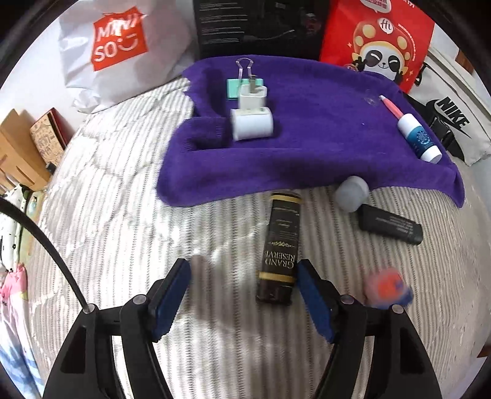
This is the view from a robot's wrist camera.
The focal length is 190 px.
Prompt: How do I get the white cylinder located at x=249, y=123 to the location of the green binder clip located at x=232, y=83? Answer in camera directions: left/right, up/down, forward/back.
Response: Left 1.7 centimetres, up 7.7 centimetres and forward 3.8 centimetres

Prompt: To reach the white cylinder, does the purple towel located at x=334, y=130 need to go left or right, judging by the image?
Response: Left

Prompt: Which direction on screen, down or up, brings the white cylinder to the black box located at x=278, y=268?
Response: Down

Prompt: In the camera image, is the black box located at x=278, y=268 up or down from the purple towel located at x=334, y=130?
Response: Down

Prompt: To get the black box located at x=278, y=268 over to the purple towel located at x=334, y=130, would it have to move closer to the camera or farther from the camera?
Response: Farther

